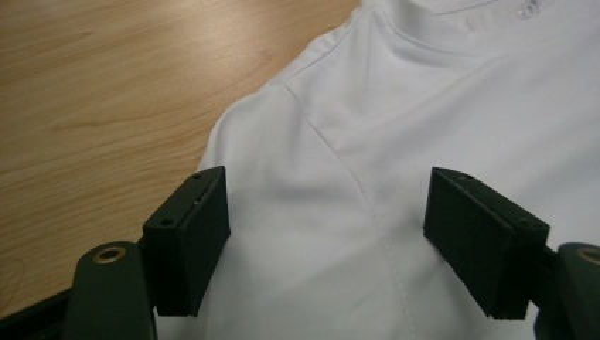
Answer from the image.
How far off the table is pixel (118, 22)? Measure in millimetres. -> 0
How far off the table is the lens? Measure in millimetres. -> 100
